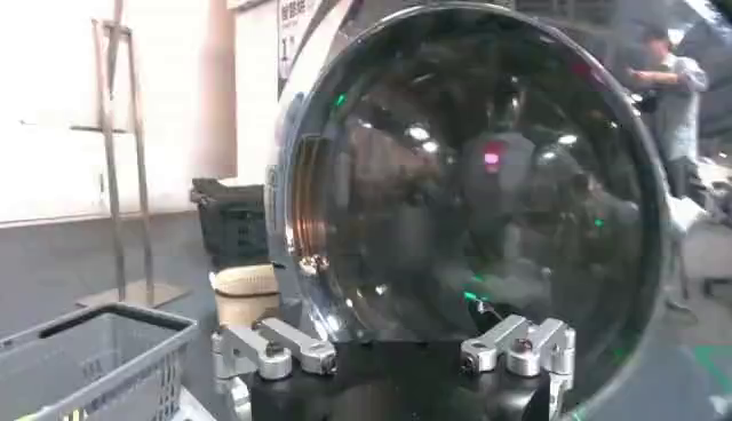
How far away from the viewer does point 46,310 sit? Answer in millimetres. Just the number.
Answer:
1337
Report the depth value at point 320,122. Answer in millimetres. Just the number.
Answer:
477
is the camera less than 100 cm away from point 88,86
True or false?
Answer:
False
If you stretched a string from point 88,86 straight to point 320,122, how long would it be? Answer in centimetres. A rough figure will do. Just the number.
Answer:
126
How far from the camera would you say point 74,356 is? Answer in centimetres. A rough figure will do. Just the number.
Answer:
84
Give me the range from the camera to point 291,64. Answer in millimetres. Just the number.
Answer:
530
